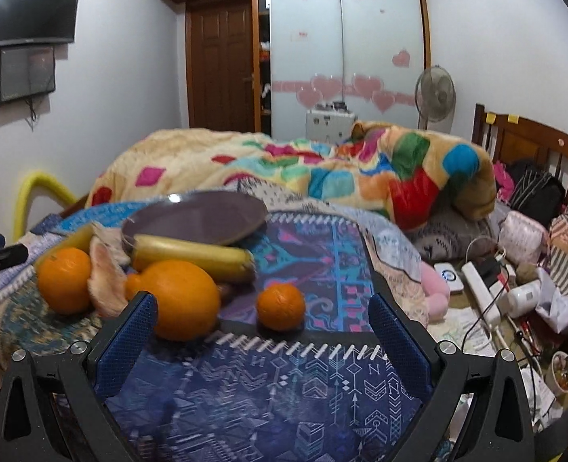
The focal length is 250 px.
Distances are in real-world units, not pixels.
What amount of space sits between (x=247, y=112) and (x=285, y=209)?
2.487 metres

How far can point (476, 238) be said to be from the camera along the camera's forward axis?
1.777 ft

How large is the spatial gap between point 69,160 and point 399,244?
66.83 inches

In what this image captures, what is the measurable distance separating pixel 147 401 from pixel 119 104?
2.080m

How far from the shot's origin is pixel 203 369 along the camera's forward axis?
0.142 metres

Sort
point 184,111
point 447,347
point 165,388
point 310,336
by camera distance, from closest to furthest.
point 447,347
point 165,388
point 310,336
point 184,111

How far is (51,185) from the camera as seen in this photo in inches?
35.75

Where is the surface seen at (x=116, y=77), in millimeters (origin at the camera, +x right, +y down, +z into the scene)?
(-1255, -1186, 1318)

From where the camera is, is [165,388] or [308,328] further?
[308,328]

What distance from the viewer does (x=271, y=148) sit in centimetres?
100.5

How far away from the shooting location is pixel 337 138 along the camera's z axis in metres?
1.670

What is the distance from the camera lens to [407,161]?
2.068 ft

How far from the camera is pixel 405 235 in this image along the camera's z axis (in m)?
0.562

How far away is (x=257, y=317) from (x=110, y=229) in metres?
0.249

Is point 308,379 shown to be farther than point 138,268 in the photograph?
No

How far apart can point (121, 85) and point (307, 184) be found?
6.045 ft

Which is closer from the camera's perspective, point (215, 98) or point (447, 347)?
point (447, 347)

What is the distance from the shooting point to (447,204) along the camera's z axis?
20.32 inches

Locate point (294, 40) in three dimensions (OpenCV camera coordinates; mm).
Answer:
(124, -1587, 1645)

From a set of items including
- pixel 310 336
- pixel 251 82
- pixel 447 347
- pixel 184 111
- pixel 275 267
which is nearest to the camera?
pixel 447 347

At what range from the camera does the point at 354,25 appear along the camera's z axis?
1.511 m

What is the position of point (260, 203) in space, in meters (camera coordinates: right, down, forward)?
(-0.032, -0.039, 0.347)

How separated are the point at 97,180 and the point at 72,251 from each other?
0.725m
